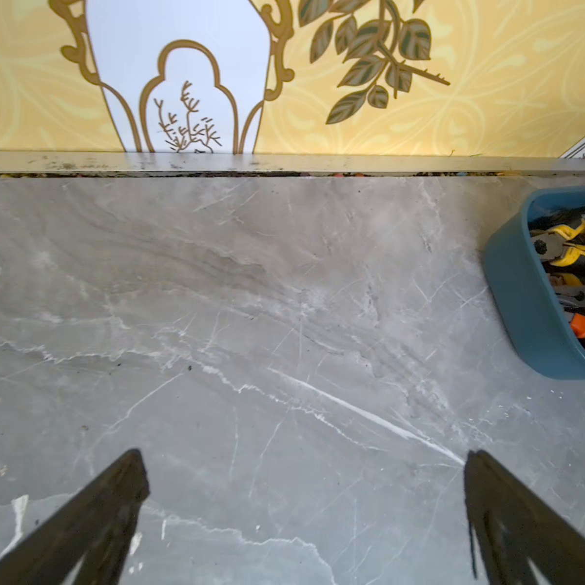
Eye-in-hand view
| fingertip plane to the teal storage box located at (556, 348) | 14.8 cm |
